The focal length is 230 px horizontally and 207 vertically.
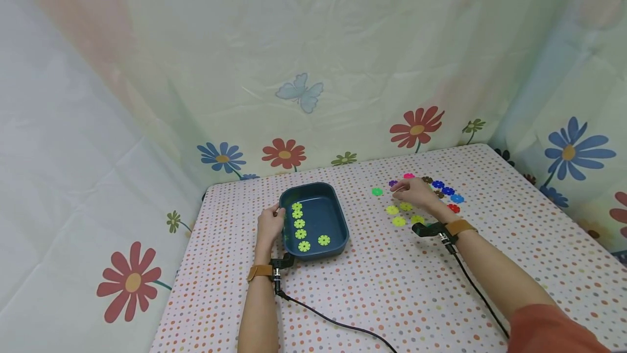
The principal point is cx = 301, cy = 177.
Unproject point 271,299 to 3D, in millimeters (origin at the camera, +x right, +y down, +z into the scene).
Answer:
(-61, 280, 480)

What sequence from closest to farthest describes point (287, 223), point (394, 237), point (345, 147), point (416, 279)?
point (416, 279)
point (394, 237)
point (287, 223)
point (345, 147)

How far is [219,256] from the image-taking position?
2.193ft

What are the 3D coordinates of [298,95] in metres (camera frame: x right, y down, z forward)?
(-0.007, -0.239, 0.614)

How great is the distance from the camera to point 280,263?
538 millimetres

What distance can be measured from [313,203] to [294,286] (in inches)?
10.57

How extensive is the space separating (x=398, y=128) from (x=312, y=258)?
1.644ft

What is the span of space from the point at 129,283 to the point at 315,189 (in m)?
0.54

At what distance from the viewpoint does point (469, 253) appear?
428 mm

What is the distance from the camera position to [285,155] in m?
0.80

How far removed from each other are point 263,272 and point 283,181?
0.41 m

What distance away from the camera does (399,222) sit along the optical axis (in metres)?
0.63

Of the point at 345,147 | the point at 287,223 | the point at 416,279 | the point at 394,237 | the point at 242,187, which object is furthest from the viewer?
the point at 242,187

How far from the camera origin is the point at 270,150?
776 mm

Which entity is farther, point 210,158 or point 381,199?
point 210,158

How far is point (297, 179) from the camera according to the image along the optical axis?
0.84 m

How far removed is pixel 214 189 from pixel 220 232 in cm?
22.2

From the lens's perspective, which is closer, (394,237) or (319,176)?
(394,237)

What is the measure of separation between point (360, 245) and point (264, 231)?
251 millimetres

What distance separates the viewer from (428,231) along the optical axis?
19.70 inches

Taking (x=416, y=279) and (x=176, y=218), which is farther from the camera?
(x=176, y=218)

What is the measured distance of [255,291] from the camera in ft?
1.55

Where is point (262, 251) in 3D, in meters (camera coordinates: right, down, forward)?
(-0.088, 0.186, 0.527)
